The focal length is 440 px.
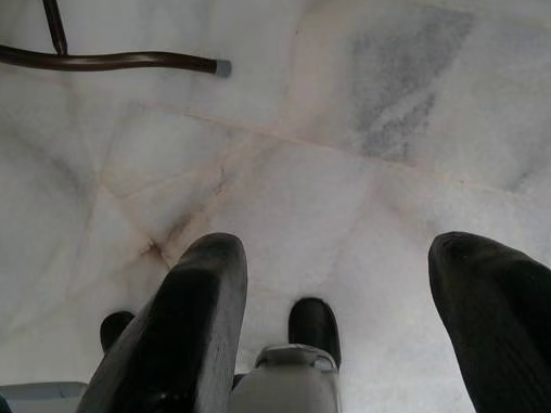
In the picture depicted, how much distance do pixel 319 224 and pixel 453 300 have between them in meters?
0.576

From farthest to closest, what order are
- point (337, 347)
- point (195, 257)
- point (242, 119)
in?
point (242, 119) → point (337, 347) → point (195, 257)

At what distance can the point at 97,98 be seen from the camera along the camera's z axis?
29.18 inches

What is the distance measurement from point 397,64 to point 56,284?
2.133ft

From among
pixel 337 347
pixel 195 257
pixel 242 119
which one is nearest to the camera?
pixel 195 257

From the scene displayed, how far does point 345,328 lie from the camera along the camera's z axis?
2.097 feet

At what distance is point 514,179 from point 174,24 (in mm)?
595

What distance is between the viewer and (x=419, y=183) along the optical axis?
65.1 cm

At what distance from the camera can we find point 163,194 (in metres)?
0.702

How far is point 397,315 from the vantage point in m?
0.631

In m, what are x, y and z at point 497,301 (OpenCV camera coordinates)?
(0.037, 0.016, 0.071)

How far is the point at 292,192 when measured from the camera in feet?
2.213

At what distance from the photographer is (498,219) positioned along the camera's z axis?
631 mm

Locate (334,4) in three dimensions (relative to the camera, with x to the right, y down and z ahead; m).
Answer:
(0.095, -0.324, 0.704)

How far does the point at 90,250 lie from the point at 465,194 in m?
0.594

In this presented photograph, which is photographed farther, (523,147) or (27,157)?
(27,157)

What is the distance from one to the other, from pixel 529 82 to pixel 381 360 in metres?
0.468

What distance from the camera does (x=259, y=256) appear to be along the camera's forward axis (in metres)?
0.670

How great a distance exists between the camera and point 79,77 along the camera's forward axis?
29.68 inches

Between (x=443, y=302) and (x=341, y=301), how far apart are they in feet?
1.856

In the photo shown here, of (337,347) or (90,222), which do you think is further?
(90,222)

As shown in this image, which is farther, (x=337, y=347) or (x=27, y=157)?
(x=27, y=157)

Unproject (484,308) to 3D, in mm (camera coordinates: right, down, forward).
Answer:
(36, 18, 75)
